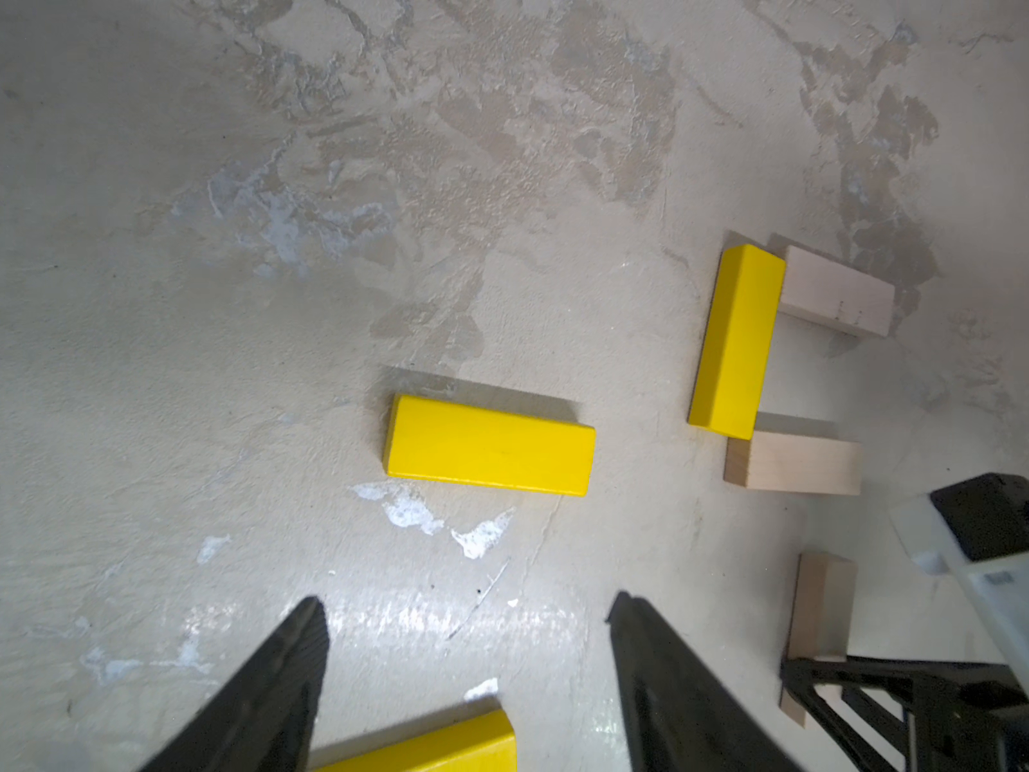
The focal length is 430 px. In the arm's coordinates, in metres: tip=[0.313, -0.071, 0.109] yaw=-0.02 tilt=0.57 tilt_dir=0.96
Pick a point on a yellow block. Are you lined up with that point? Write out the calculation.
Yellow block: pixel (454, 443)
Going straight down, the gripper lands at: (407, 501)
Offset right in the image ≈ 0.015 m
Offset up in the image ≈ 0.025 m
Image right, in the arm's axes = (cos(yaw), sin(yaw)) = (cos(-0.02), sin(-0.02)) = (1.000, -0.020)
Image up, in the arm's axes = (-sin(yaw), cos(yaw)) = (0.020, 1.000)
Move = offset right * image right + offset up * image up = 0.015 * (1.000, -0.020) + 0.025 * (0.020, 1.000) = (0.015, 0.025) m
New position = tip + move = (0.313, -0.071) + (0.015, 0.025) = (0.328, -0.046) m
Length of the move = sqrt(0.015^2 + 0.025^2) = 0.029 m
Lined up (within 0.02 m)? 0.029 >= 0.02, so no
